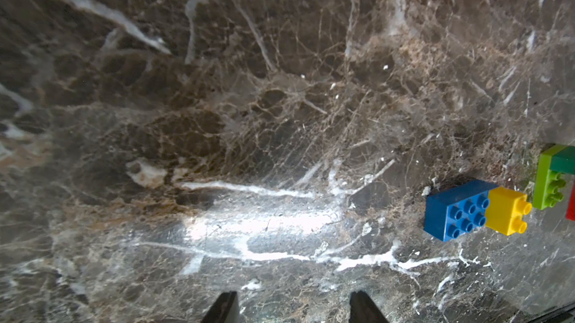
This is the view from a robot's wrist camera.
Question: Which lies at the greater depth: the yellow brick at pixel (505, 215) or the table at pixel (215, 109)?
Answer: The yellow brick, it's more distant.

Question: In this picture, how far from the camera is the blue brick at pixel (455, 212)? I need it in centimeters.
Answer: I'd say 18.0 cm.

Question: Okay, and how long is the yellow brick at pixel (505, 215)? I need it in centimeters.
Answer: Best guess, 3.5 cm.

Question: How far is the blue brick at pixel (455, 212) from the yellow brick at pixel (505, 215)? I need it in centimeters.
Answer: Roughly 4.6 cm in a straight line.

